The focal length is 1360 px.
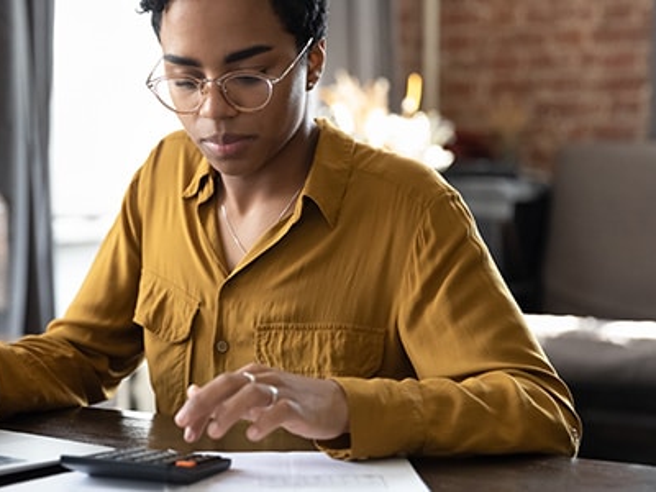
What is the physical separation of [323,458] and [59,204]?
3000 mm

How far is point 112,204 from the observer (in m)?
4.30

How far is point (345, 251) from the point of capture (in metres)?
1.64

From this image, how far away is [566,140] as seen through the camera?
5.45m

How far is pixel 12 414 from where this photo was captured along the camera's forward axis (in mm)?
1603

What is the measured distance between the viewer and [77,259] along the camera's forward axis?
4233 mm

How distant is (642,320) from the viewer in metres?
4.41

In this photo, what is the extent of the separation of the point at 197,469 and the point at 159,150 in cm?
74

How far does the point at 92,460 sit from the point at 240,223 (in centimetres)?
55

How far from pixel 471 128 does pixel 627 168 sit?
1217 mm

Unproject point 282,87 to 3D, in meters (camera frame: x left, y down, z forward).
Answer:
(0.05, -0.18, 1.59)

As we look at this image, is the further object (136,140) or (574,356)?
(136,140)

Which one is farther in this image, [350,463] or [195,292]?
[195,292]

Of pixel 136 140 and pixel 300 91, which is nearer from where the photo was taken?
pixel 300 91

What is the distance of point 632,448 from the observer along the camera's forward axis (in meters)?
3.83

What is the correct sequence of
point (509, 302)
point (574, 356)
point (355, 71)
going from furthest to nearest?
point (355, 71) → point (574, 356) → point (509, 302)

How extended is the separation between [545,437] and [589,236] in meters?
3.25

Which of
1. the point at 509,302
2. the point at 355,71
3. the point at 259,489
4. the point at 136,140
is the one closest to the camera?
the point at 259,489

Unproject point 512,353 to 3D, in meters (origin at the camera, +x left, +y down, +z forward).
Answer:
(-0.20, 0.12, 1.47)

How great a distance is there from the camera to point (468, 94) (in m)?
5.68

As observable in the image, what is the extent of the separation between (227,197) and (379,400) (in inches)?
20.1

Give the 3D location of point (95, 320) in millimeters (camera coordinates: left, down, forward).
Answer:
(308, 99, 1801)

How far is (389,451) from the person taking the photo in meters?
1.33
